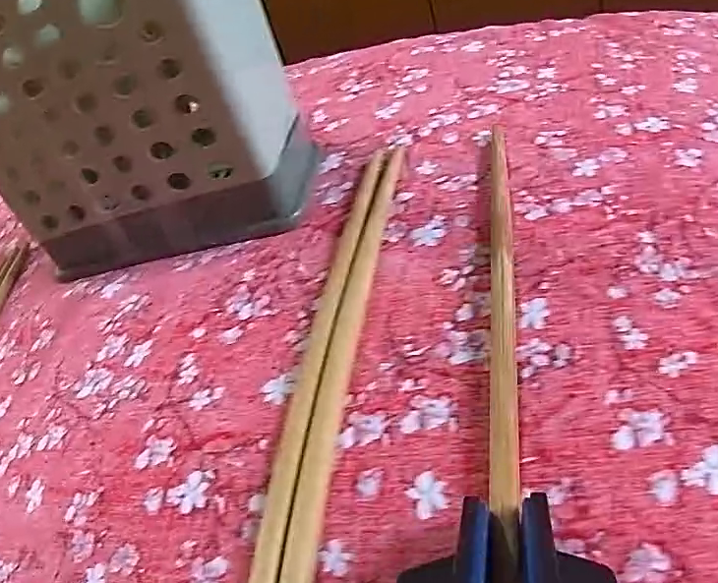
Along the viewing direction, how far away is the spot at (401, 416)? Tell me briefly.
About 15.2 centimeters from the camera.
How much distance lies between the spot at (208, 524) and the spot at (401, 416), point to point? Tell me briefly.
About 5.9 centimeters apart.
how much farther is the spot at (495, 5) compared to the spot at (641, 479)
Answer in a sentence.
It's 113.7 centimeters deeper.
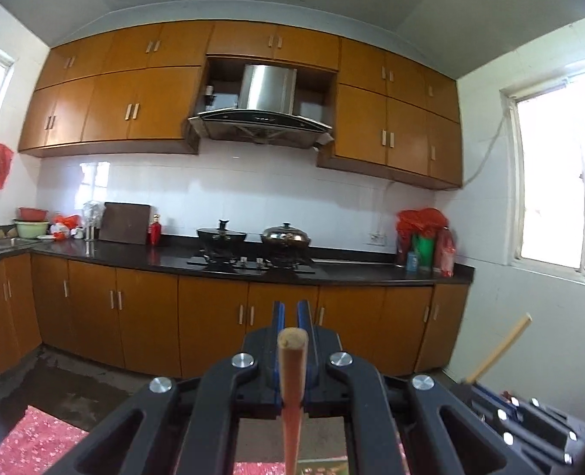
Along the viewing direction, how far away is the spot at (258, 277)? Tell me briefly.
About 136.0 centimeters from the camera.
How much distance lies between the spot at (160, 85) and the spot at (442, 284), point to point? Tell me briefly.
About 228.8 centimeters apart.
